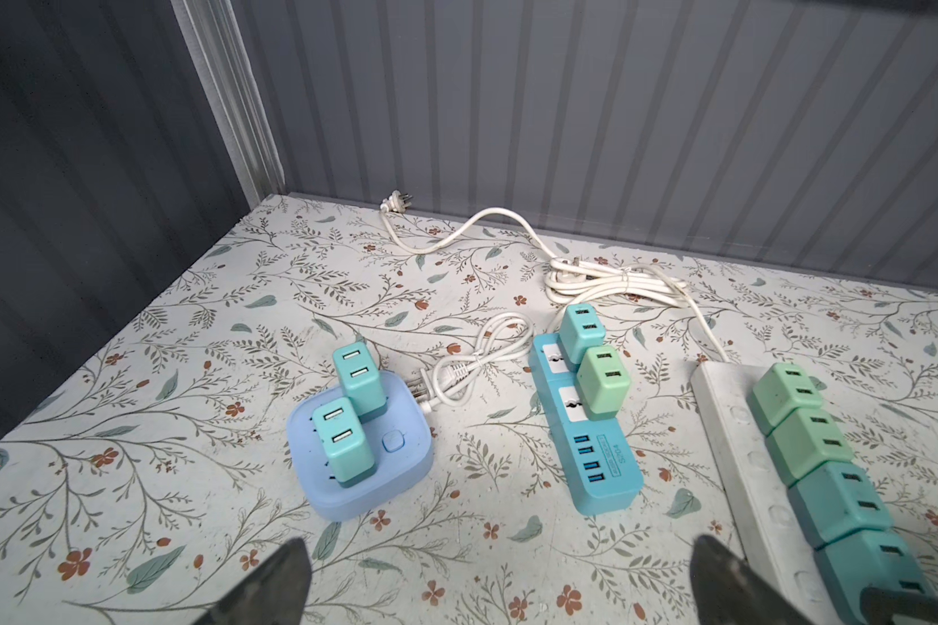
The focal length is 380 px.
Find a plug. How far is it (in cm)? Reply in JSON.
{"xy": [360, 377], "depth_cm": 27.7}
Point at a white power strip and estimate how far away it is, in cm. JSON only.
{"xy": [769, 531], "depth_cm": 27.4}
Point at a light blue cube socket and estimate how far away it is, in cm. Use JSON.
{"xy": [837, 504], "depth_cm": 25.1}
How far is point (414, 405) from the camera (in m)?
0.32
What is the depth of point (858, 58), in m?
0.42
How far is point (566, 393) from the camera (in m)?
0.34
